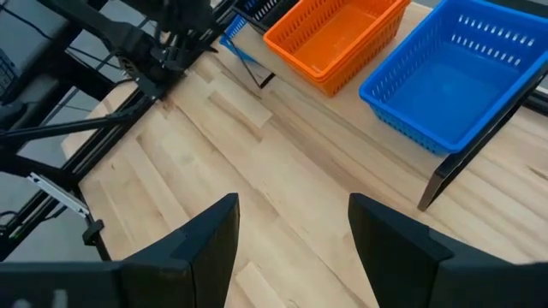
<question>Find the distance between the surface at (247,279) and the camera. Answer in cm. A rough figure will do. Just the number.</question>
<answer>48</answer>
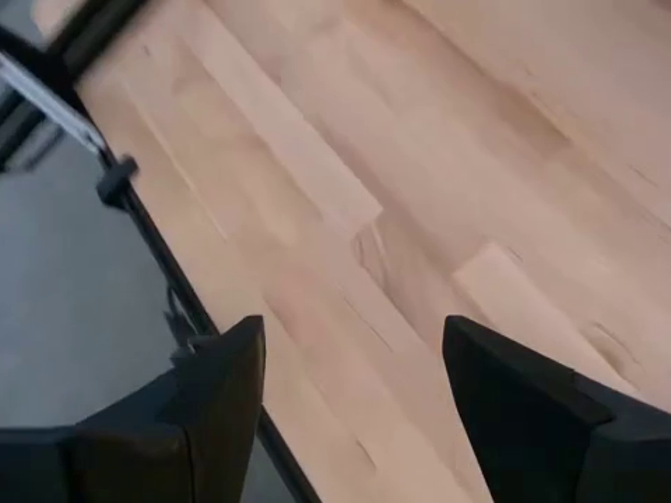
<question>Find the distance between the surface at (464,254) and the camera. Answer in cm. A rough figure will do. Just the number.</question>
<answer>37</answer>
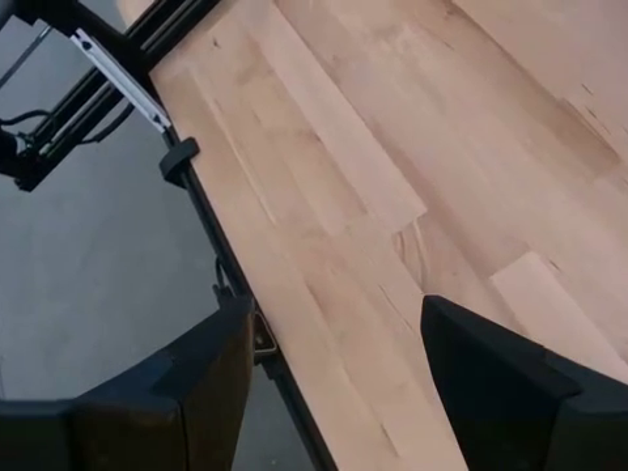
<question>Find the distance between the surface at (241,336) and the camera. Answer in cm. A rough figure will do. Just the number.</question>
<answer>9</answer>
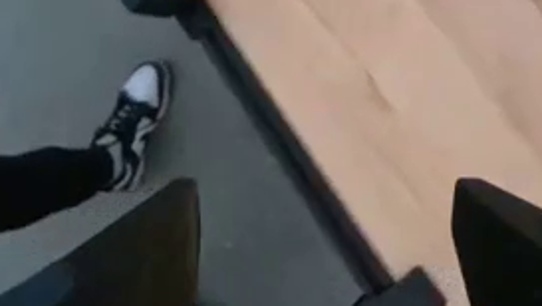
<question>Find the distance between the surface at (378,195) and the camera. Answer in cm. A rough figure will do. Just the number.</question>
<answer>37</answer>
